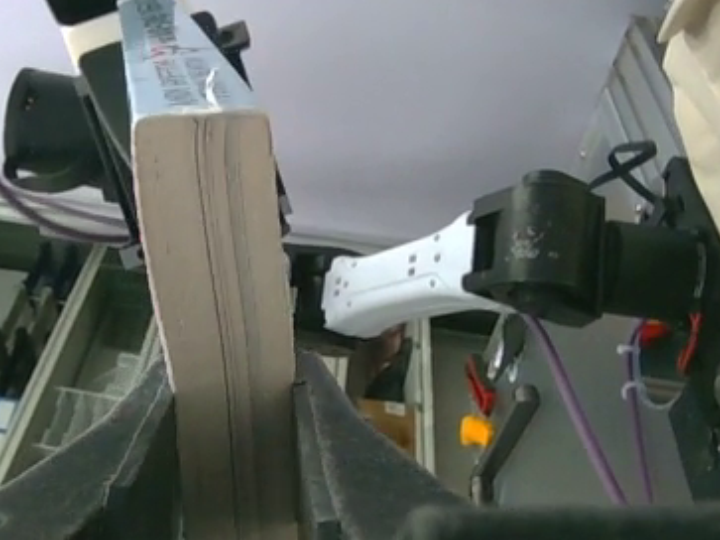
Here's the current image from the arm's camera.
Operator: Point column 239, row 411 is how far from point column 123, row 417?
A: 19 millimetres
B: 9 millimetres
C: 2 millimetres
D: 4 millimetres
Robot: A
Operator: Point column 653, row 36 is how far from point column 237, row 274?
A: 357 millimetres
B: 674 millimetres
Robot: B
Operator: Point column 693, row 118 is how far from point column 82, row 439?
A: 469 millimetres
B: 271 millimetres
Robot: A
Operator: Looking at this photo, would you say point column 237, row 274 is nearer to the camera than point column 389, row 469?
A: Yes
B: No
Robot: B
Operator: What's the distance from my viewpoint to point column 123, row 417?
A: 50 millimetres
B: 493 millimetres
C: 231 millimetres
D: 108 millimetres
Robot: D
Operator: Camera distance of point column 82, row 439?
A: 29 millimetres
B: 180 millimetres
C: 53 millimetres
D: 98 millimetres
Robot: D
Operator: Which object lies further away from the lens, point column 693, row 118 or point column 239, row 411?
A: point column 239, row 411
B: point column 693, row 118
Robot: B
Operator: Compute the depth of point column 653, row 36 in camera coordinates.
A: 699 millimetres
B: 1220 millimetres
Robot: A
